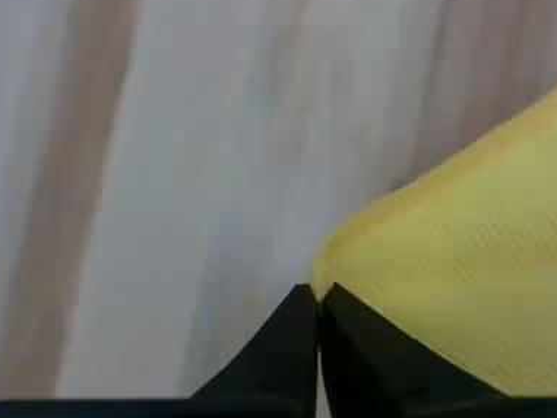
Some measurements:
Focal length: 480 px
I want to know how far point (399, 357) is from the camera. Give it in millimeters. 69
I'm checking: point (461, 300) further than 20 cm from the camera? nope
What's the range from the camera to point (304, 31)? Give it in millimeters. 146
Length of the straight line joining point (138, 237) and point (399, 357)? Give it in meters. 0.106
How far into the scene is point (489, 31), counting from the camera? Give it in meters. 0.133
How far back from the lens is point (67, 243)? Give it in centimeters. 15.9
